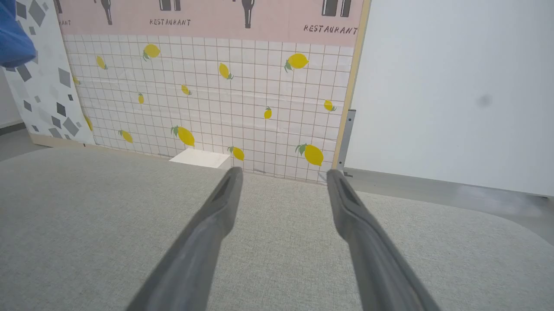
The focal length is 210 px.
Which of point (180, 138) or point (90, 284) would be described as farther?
point (180, 138)

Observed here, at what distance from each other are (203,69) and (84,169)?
1.896 ft

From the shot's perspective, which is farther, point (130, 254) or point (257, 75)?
point (257, 75)

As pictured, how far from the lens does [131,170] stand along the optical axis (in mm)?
398

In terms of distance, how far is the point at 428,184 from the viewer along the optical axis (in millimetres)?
981

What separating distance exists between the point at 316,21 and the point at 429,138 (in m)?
0.664

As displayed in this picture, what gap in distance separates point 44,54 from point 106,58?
1.240 feet

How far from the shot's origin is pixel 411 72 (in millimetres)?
811

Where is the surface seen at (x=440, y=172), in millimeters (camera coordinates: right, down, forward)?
(732, 83, 945)

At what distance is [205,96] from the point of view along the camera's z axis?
881 millimetres

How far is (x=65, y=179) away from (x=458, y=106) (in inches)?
47.10

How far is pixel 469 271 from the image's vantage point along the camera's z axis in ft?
0.779

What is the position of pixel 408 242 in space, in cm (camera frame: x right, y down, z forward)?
(17.0, 11.5, 27.2)

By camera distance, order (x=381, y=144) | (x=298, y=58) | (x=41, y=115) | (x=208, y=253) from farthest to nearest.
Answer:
(x=41, y=115), (x=381, y=144), (x=298, y=58), (x=208, y=253)

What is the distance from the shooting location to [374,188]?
41.18 inches

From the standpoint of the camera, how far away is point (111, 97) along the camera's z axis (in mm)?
985

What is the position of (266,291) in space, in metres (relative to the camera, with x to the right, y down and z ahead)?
(-0.009, 0.133, 0.204)

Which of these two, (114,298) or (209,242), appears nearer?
(209,242)

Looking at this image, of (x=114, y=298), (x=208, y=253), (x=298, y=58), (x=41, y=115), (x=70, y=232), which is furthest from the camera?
(x=41, y=115)

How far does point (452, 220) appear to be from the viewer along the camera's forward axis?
0.329m

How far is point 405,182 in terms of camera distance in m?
1.001

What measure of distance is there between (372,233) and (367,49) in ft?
2.988

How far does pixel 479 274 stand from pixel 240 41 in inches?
33.18
